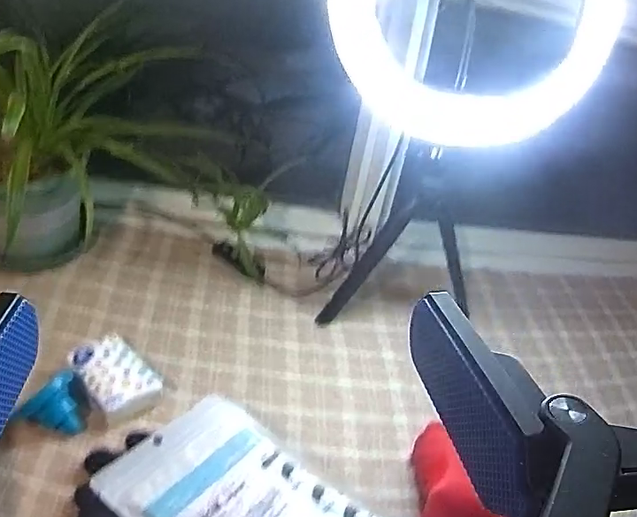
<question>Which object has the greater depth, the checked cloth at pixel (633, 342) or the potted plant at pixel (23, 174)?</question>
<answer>the checked cloth</answer>
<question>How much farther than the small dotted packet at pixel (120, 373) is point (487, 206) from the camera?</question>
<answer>0.292 m</answer>
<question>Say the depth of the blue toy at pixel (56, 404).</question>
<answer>0.376 m</answer>
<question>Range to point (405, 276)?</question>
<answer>0.659 m</answer>
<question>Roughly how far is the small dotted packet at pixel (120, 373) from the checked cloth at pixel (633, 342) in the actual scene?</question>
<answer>0.597 m</answer>
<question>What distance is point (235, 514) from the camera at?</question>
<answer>0.341 m</answer>
